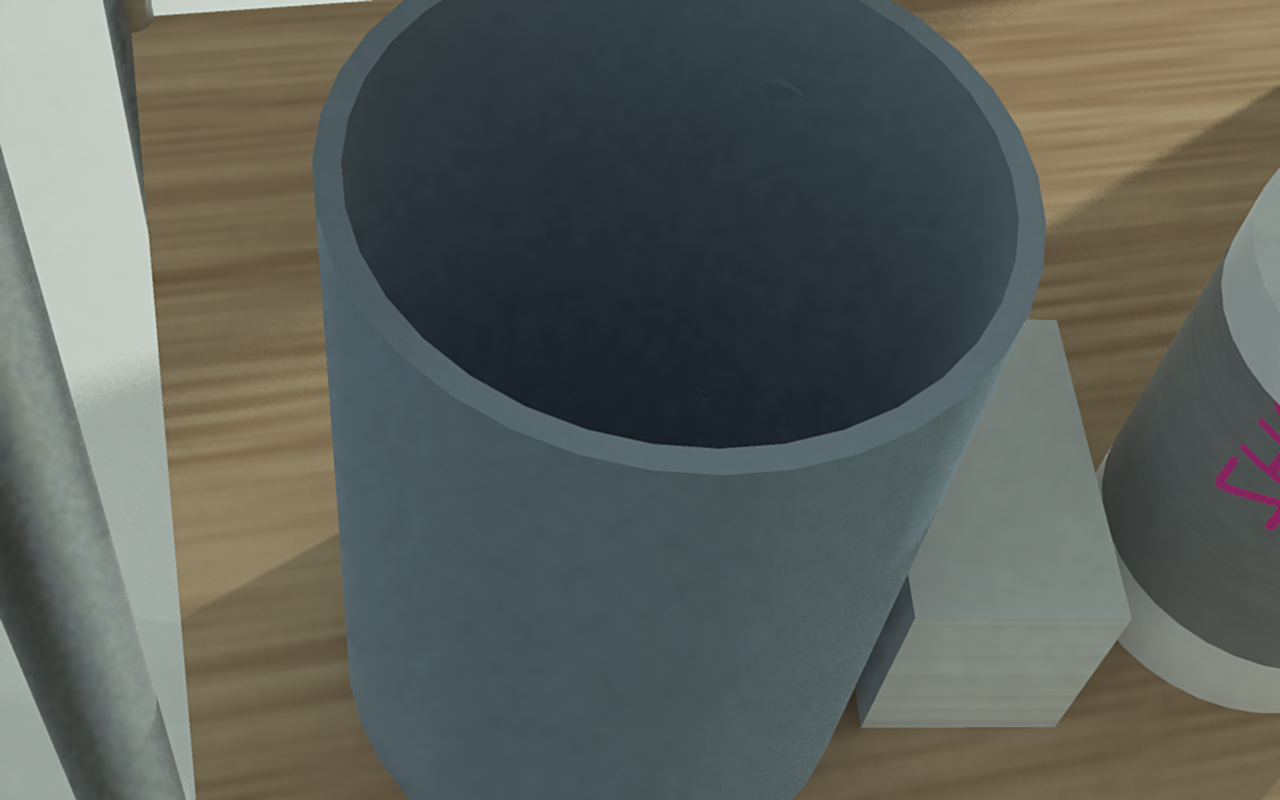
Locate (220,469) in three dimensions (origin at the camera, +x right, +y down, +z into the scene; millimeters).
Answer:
(-70, 12, 279)

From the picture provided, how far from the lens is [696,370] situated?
0.267 meters

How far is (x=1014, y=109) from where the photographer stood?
0.352 metres

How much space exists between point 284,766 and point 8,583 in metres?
0.139

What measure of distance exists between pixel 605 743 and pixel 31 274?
0.123 meters

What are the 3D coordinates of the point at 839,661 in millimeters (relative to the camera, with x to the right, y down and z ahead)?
(25, 33, 210)

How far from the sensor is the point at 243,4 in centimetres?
73.9

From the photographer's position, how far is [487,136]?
21.8cm

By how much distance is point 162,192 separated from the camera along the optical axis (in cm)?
31.3

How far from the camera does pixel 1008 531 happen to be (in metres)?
0.245

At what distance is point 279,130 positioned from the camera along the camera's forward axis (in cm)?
32.6

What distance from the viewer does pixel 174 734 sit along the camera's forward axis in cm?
53.7

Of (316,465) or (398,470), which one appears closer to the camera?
(398,470)

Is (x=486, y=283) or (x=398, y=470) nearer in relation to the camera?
(x=398, y=470)

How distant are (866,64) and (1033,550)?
0.260 feet

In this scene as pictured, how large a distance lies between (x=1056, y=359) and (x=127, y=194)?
49.0 cm

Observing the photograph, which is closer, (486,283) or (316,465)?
(486,283)
